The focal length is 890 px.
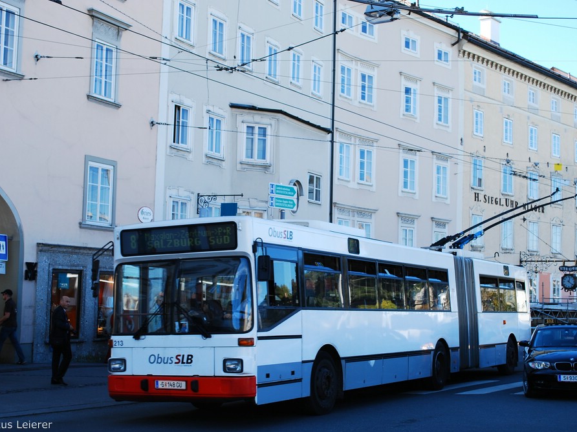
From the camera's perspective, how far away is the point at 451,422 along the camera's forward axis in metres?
12.9

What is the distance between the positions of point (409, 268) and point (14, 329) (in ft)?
32.4

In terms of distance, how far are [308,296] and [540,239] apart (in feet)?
132

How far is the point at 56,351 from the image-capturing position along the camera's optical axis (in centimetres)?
1726

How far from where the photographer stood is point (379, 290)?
52.9 ft

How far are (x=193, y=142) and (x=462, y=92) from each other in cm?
2075

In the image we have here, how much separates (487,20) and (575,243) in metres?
15.0

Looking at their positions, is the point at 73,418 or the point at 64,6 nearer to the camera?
the point at 73,418

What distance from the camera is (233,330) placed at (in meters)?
11.9

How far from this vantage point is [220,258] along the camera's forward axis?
12.2 meters

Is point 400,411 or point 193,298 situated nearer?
point 193,298

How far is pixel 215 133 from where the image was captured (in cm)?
2939

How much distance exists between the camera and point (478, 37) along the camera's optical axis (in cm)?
4530

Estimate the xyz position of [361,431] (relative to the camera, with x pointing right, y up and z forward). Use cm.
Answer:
(99, -290, 1194)

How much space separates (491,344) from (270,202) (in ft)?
21.4

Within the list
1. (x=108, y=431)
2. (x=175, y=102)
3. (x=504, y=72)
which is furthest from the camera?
(x=504, y=72)

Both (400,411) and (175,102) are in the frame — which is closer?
(400,411)

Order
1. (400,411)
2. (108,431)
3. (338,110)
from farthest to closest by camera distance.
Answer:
(338,110), (400,411), (108,431)

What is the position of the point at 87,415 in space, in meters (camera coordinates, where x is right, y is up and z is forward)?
(-3.10, -3.08, 13.63)

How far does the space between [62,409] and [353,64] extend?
26.1 meters

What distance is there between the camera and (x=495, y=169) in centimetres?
4725

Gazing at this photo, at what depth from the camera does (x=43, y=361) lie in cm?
2273

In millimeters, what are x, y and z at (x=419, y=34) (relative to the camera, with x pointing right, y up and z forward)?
(6241, 8662, 42239)
